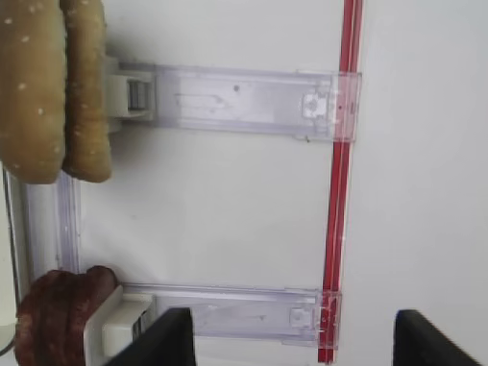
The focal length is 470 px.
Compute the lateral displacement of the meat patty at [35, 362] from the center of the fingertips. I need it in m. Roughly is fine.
It's 0.13 metres left.
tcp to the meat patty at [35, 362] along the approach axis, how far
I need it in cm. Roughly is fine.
Close to 10 centimetres.
